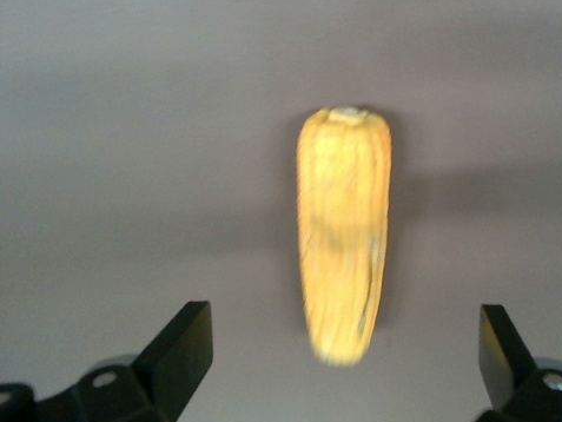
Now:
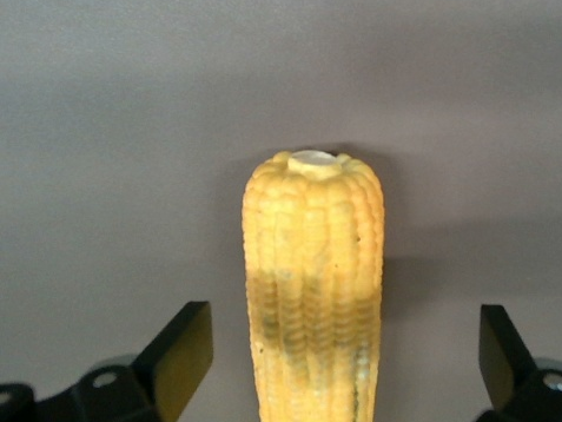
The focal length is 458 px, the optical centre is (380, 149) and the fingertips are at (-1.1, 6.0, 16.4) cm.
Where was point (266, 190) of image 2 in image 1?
[316, 131]
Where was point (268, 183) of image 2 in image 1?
[317, 127]
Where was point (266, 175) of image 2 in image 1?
[315, 122]
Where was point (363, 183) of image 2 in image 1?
[378, 129]
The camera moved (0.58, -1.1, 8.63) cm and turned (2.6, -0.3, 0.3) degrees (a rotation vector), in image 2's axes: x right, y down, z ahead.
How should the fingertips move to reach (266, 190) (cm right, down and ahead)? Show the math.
In image 1: (316, 131)
Lens distortion: small
Without the rotation = (316, 131) rotated by (-2.6, 0.3, -0.3) degrees = (318, 152)
Parallax in x = 318 - 266 = 52 px
Pixels from centre = 318 - 380 = -62 px
Depth = (focal length * move right - pixels from centre * move ahead) / parallax = (458 * 0.58 - (-62) * 8.63) / 52 = (265.64 - (-535.06)) / 52 = 800.7 / 52 = 15.4 cm
Right of the camera = (x - centre x) * depth / focal length = (266 - 380) * 15.4 / 458 = -3.8 cm
Down from the camera = (y - centre y) * depth / focal length = (190 - 149) * 15.4 / 458 = 1.4 cm
From the fingertips = (right, down, depth) - fingertips = (-3.8, 1.4, 15.4) - (-1.1, 6.0, 16.4) = (-2.7, -4.6, -1.0) cm
Would closing now pinch that exact spot? no
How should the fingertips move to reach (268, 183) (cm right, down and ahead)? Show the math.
In image 1: (317, 127)
Lens distortion: small
Without the rotation = (317, 127) rotated by (-2.6, 0.3, -0.3) degrees = (319, 148)
Parallax in x = 319 - 268 = 51 px
Pixels from centre = 319 - 380 = -61 px
Depth = (focal length * move right - pixels from centre * move ahead) / parallax = (458 * 0.58 - (-61) * 8.63) / 51 = (265.64 - (-526.43)) / 51 = 792.07 / 51 = 15.5 cm
Right of the camera = (x - centre x) * depth / focal length = (268 - 380) * 15.5 / 458 = -3.8 cm
Down from the camera = (y - centre y) * depth / focal length = (183 - 149) * 15.5 / 458 = 1.2 cm
From the fingertips = (right, down, depth) - fingertips = (-3.8, 1.2, 15.5) - (-1.1, 6.0, 16.4) = (-2.7, -4.8, -0.9) cm
Would closing now pinch that exact spot? no
